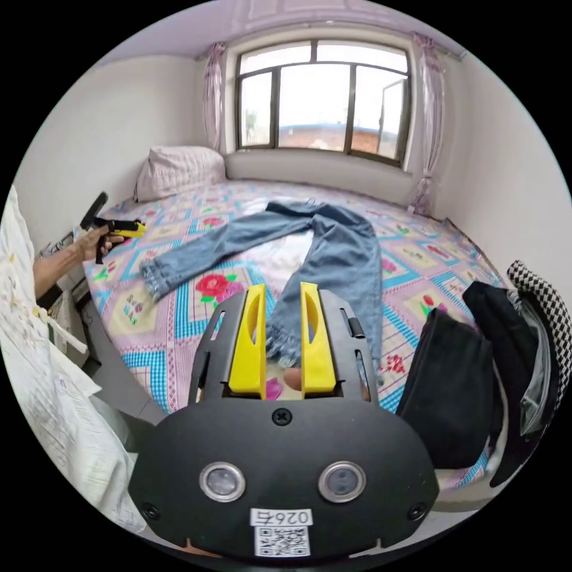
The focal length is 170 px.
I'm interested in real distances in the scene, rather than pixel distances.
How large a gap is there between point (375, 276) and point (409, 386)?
0.304 m

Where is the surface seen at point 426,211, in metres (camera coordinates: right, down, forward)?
(1.357, -0.757, 1.186)

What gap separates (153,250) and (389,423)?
753 mm

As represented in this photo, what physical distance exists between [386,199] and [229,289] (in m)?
1.748

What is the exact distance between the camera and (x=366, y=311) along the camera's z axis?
34.1 centimetres

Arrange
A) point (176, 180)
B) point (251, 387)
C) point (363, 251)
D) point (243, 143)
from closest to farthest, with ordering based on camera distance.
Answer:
point (251, 387) < point (363, 251) < point (176, 180) < point (243, 143)

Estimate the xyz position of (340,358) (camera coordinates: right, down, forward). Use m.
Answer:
(0.024, 0.031, 0.069)

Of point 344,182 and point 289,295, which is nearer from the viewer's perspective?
point 289,295

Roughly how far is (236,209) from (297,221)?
395 millimetres

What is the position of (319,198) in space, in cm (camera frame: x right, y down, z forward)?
(23.6, -67.4, 112.4)

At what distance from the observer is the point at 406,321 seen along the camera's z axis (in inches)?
12.83

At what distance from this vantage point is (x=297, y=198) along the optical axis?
1082 millimetres

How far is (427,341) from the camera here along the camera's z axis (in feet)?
0.814

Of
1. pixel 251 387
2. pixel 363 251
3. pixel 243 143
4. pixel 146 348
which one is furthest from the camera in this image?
pixel 243 143

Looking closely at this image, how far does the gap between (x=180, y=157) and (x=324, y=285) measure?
198.7 cm

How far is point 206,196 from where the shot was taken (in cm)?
112.7

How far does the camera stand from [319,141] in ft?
4.589

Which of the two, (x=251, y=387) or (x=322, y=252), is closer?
(x=251, y=387)

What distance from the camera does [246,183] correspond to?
1.573 m

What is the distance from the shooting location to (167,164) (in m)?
1.137

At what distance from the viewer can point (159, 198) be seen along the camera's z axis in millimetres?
1239

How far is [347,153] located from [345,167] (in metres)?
0.225

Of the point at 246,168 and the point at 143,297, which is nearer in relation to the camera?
the point at 143,297
